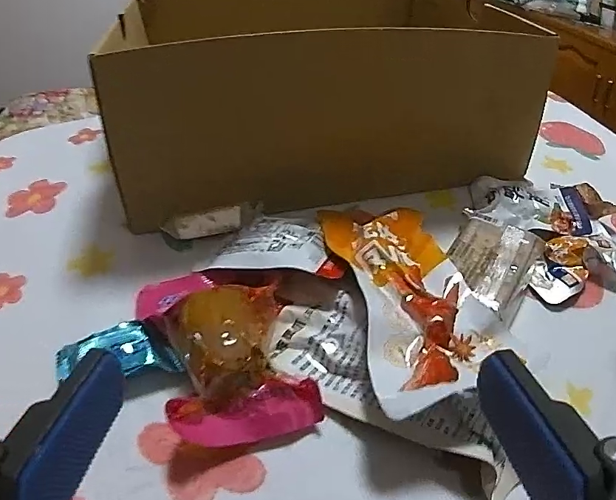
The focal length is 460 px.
Q1. farther from camera: the cardboard box at 323,106 than the spot at pixel 73,150?
1) Yes
2) No
A1. 2)

Q2. Taking depth into account, what's the distance between the spot at pixel 286,94 and the cardboard box at 323,106?
1) 0.024 m
2) 0.012 m
A2. 1)

Q3. Find the distance between the spot at pixel 286,94 and the camera.
1) 0.157 m
2) 0.244 m
A3. 2)

Q4. Is the spot at pixel 270,311 nearer to the camera than the spot at pixel 552,9, or the other way round?
1) the spot at pixel 552,9
2) the spot at pixel 270,311
A4. 2)

Q5. Could you estimate how far the spot at pixel 430,274 is from the camera?
1) 0.434 m
2) 0.227 m
A5. 2)

Q6. how far between the spot at pixel 270,311 and the spot at pixel 73,150
1) 0.290 m
2) 0.143 m
A6. 1)

Q7. What distance separates the spot at pixel 111,1 from the camera?
1) 1.692 m
2) 1.009 m
3) 4.751 m
4) 2.835 m
A7. 1)

Q8. How far away does the spot at pixel 497,193 sit from the point where this was shot?
1) 0.169 m
2) 0.295 m
3) 0.097 m
4) 0.056 m
A8. 2)

